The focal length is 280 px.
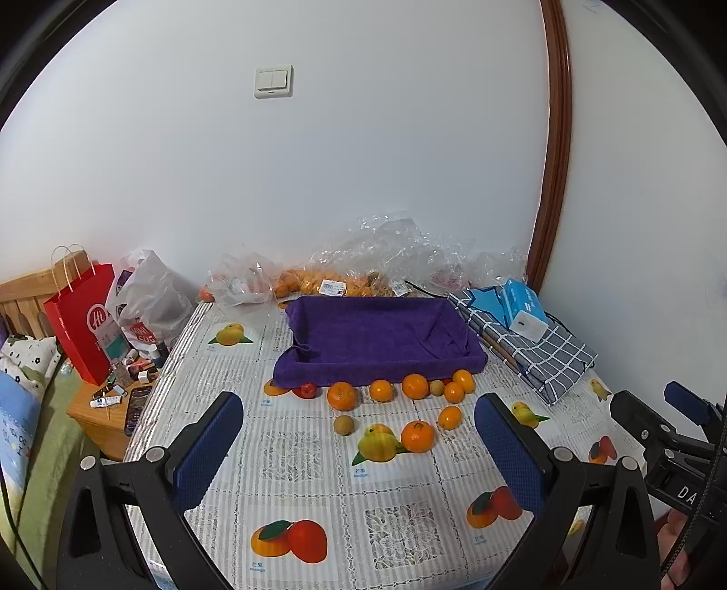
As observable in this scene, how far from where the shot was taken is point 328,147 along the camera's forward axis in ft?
1.867

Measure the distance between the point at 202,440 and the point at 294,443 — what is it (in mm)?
285

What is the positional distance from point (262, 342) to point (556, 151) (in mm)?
935

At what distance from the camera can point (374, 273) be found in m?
0.681

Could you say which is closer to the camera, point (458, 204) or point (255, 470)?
point (255, 470)

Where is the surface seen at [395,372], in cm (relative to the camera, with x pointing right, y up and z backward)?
(5.7, -8.9, -42.4)

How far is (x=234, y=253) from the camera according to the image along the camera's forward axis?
0.670m

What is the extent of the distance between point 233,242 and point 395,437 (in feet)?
1.963

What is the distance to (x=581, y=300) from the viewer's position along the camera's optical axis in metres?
0.613

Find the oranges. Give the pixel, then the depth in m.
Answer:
[342,396], 0.373 m

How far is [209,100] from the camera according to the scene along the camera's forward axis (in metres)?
0.447

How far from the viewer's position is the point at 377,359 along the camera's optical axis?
1.568ft

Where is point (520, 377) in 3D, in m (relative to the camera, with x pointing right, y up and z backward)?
(0.301, -0.117, -0.450)

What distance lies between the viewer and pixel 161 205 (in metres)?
0.563

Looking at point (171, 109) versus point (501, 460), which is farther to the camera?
point (171, 109)

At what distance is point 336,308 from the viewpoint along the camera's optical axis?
579 millimetres

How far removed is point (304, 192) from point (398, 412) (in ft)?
1.741

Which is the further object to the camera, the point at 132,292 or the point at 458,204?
the point at 458,204

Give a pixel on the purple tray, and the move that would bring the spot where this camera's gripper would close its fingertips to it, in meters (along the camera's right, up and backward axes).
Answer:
(377, 336), offset (0.036, -0.007, -0.401)
